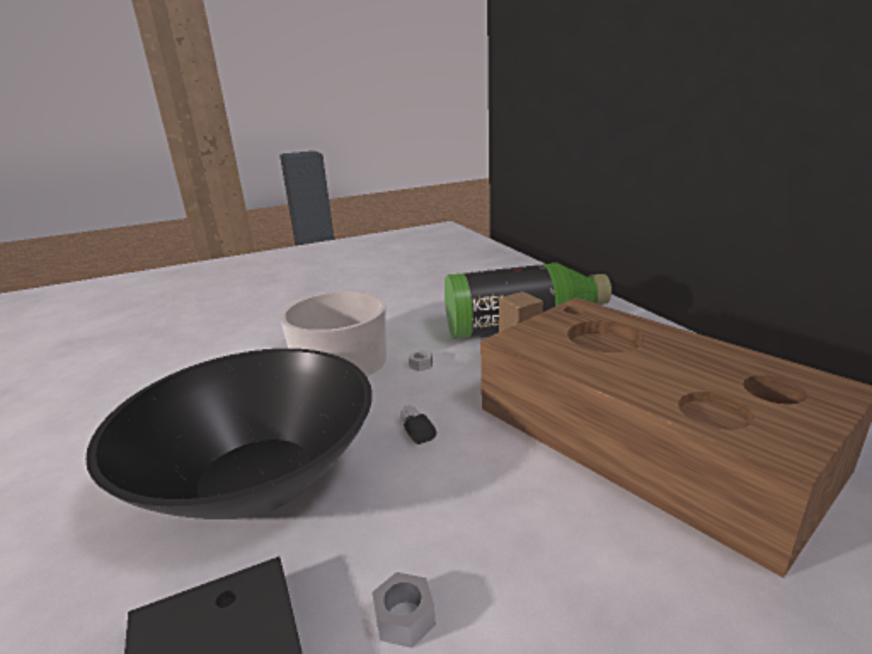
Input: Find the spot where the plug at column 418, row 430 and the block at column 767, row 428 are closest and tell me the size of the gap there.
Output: 0.044m
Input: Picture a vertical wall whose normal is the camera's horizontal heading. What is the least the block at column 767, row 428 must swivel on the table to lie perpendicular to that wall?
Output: 39 deg
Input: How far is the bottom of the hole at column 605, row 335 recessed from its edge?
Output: 0.011m
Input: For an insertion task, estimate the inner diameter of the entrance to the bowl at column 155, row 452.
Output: 0.151m
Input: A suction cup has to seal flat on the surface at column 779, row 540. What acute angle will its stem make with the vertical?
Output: 90 deg
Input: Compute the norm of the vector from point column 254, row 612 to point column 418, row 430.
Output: 0.151m
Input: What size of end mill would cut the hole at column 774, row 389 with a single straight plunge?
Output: 0.031m
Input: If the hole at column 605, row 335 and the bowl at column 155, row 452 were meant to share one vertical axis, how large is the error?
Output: 0.245m
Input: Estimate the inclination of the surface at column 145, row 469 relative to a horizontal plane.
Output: 49 deg
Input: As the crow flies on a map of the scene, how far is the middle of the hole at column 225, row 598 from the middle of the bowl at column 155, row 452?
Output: 0.103m
